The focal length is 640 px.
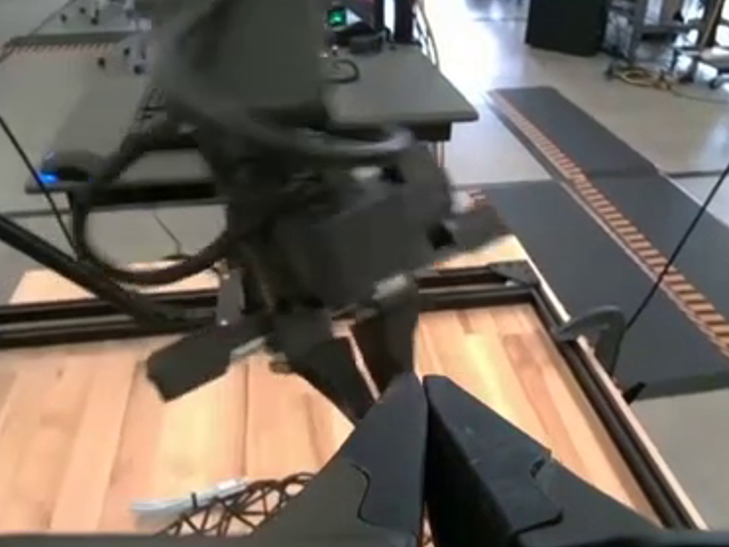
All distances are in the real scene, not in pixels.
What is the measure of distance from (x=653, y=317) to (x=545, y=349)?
1680mm

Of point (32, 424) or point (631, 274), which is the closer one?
point (32, 424)

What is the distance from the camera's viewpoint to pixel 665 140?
12.233 feet

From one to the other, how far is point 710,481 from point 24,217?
9.271 feet

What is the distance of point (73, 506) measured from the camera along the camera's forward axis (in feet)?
2.00

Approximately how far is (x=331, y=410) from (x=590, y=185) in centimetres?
278.6

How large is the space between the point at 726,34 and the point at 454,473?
236.96 inches

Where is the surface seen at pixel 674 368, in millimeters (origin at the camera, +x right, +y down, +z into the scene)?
(1011, 311, 2057)

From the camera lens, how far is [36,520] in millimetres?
598

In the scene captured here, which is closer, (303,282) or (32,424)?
(303,282)

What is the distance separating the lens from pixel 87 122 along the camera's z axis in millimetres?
1261

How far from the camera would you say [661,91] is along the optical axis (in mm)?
4501

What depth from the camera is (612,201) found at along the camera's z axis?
305.9 cm

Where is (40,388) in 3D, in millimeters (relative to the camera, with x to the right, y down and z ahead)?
(-385, 137, 749)

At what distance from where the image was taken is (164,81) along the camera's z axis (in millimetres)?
219

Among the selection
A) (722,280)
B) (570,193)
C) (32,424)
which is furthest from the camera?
(570,193)

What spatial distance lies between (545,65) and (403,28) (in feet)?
12.78

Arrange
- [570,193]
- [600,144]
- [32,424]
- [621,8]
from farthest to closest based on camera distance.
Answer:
[621,8]
[600,144]
[570,193]
[32,424]

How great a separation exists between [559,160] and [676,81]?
190.4cm

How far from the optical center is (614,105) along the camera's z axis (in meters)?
4.21

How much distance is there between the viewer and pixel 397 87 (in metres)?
1.24

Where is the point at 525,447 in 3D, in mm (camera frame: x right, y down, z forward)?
(19, 21, 76)
